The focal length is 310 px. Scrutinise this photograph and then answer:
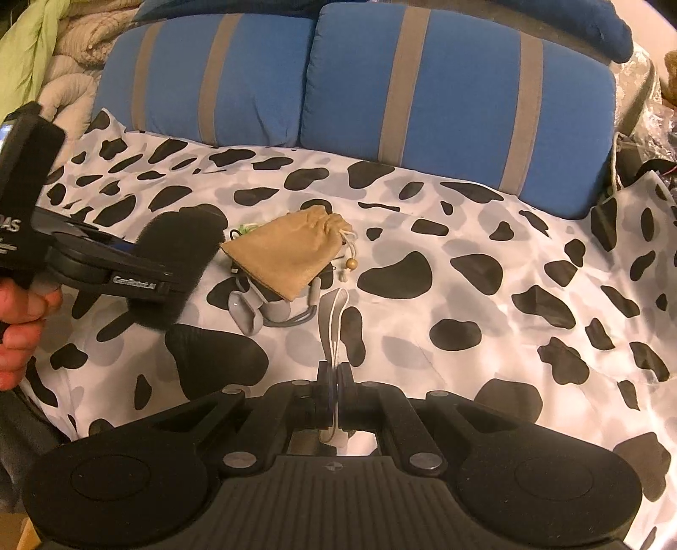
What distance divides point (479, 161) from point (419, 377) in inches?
15.84

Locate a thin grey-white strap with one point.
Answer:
(334, 312)

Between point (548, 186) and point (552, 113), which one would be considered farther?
point (548, 186)

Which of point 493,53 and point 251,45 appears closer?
point 493,53

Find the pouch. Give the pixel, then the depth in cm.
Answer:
(287,253), 30.8 cm

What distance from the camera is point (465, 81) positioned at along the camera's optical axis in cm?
40.4

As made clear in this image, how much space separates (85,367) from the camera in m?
0.235

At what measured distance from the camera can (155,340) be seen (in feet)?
0.876

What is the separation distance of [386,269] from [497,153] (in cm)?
31.4

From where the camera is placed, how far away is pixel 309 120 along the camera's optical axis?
0.544 m

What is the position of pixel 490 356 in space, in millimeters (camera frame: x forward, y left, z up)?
(256, -140, -56)

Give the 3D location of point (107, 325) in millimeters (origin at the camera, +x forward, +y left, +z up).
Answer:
(267, 235, -33)

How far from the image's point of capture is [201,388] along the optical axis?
0.242m

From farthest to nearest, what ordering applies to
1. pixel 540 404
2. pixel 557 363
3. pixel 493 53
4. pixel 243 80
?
pixel 243 80 > pixel 493 53 > pixel 557 363 > pixel 540 404

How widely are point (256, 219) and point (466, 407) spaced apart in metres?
0.393

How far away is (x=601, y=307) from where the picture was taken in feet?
1.015

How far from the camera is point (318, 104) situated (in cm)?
51.5

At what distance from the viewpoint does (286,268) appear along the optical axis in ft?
0.951

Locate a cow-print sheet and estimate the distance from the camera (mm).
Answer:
[486, 321], 282 mm

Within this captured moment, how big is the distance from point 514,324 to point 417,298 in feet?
0.357
